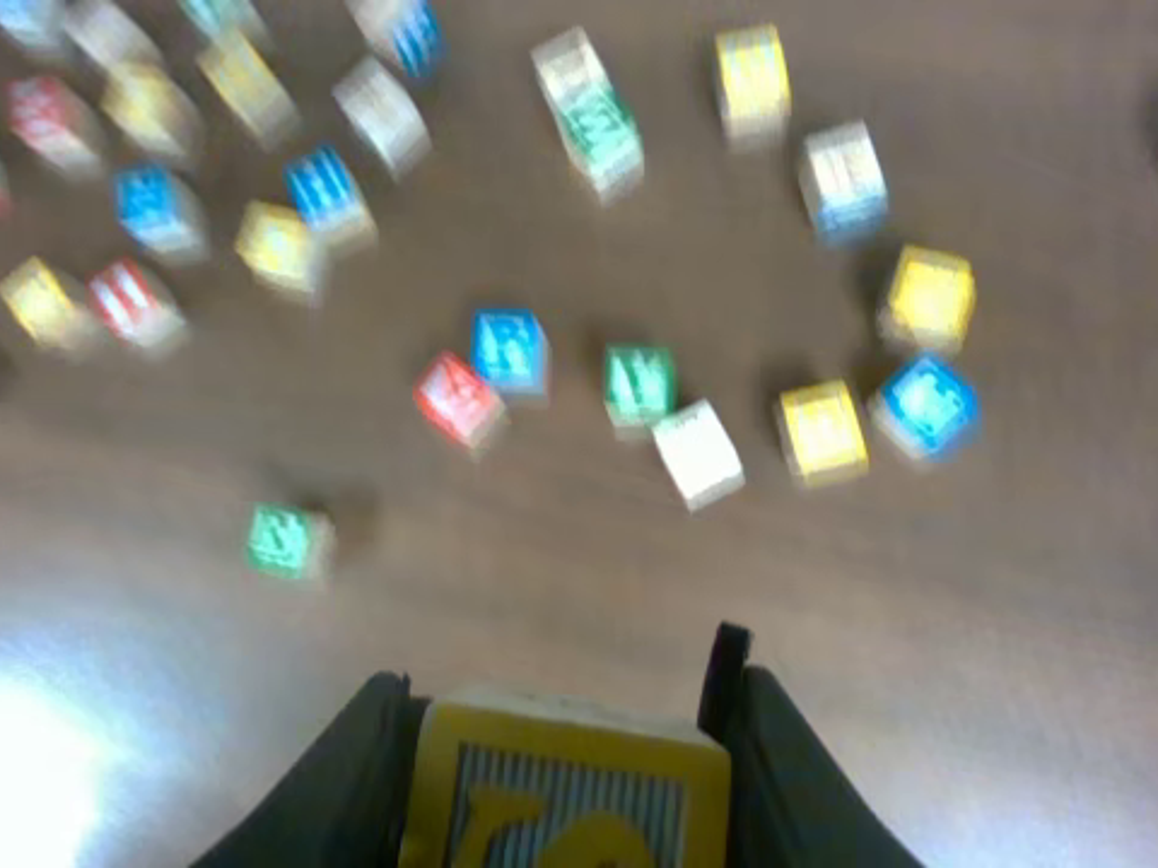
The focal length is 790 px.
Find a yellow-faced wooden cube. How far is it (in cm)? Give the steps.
Location: (278, 249)
Edges: (242, 229), (321, 265)
Size in pixels = sqrt((321 - 242)^2 + (265 - 229)^2) = 87 px
Real size ≈ 4.6 cm
Depth = focal length * real size / size in pixels = 790 * 4.6 / 87 = 41.8 cm
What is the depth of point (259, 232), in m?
0.426
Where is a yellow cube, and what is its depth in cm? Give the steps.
Location: (927, 312)
Edges: (892, 289), (971, 309)
Size in pixels = sqrt((971 - 892)^2 + (309 - 289)^2) = 81 px
Real size ≈ 3.6 cm
Depth = focal length * real size / size in pixels = 790 * 3.6 / 81 = 35.1 cm
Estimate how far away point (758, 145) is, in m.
0.419
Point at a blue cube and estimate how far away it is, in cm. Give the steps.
Location: (927, 401)
Edges: (895, 443), (959, 378)
Size in pixels = sqrt((959 - 895)^2 + (443 - 378)^2) = 91 px
Real size ≈ 4.0 cm
Depth = focal length * real size / size in pixels = 790 * 4.0 / 91 = 34.7 cm
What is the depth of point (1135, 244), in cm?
37.8
